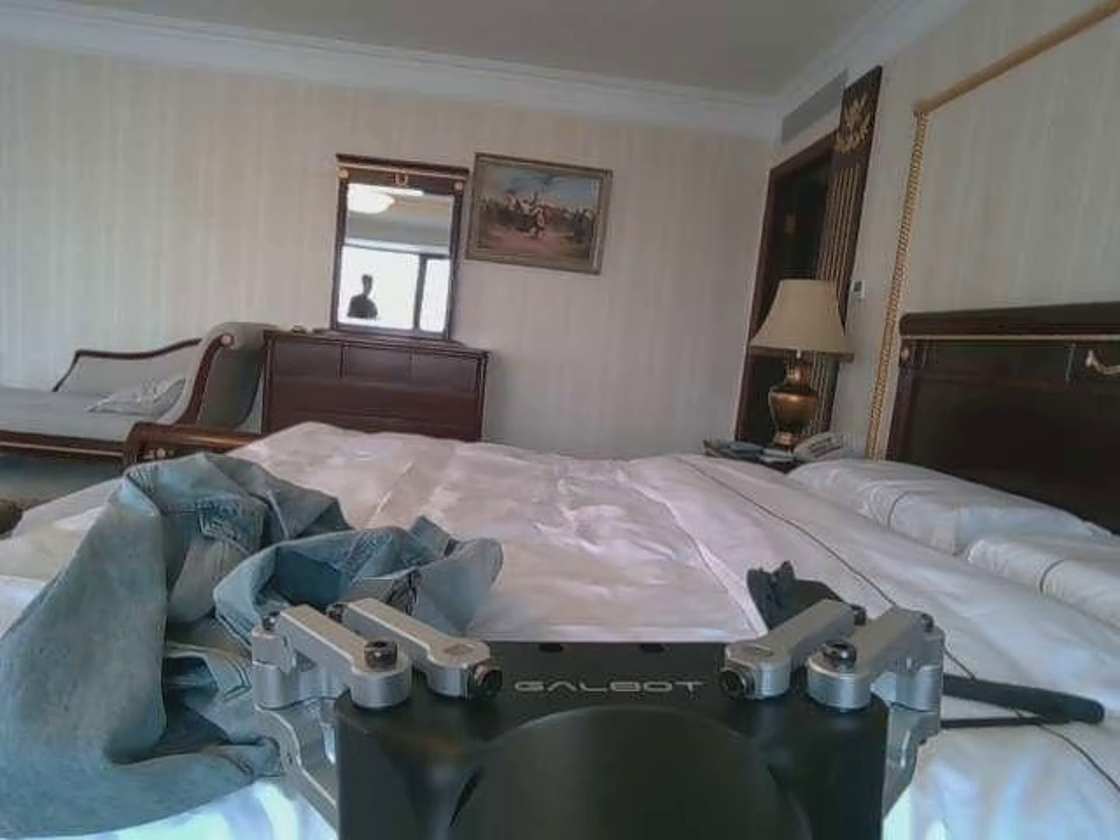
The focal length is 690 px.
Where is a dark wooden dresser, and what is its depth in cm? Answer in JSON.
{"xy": [363, 384], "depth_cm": 361.6}
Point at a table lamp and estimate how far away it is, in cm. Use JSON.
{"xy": [802, 324], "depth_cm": 280.7}
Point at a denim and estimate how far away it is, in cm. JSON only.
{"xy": [126, 692], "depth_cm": 55.0}
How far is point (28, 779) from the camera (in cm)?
49.7
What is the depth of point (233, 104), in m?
3.803
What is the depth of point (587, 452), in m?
4.231
